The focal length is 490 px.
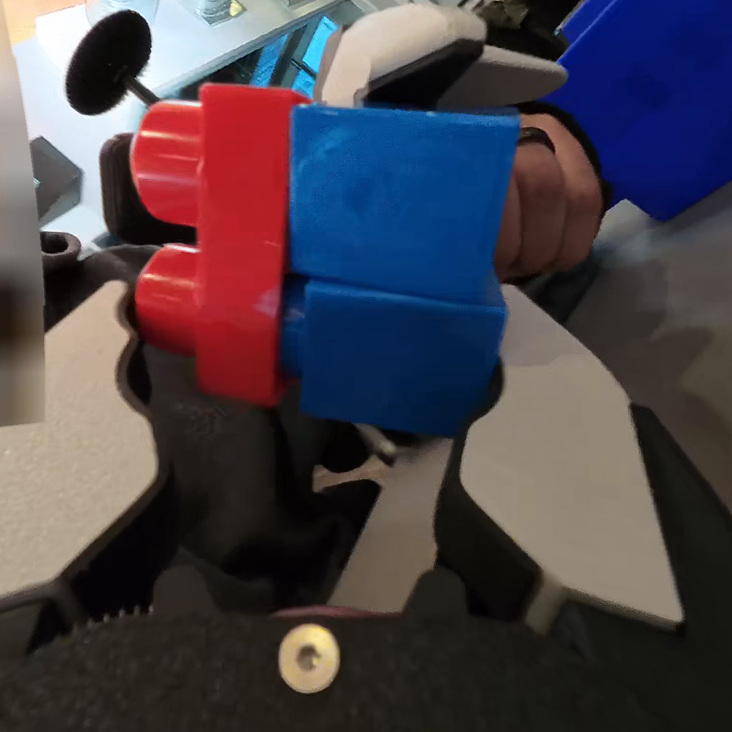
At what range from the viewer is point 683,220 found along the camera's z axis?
0.863 ft

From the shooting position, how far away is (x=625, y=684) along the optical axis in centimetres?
5.8

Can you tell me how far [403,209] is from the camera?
0.085 meters

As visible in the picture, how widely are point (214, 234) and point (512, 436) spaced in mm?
63

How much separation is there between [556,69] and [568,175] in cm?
6.9

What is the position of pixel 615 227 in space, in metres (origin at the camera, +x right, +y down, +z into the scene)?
(0.156, -0.092, 0.323)

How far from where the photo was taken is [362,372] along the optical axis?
10.1 centimetres

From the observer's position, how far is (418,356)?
98mm

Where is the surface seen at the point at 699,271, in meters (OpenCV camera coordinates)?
(0.141, -0.044, 0.225)

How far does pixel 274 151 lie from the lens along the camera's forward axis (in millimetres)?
82

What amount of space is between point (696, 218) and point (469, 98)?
0.179m

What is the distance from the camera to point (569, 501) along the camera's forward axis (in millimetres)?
75

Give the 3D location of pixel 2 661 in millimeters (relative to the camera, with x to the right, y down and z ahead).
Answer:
(-39, 31, 52)

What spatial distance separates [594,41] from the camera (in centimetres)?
21.7

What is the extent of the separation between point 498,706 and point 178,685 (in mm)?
30

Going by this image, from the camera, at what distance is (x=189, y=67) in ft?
10.133
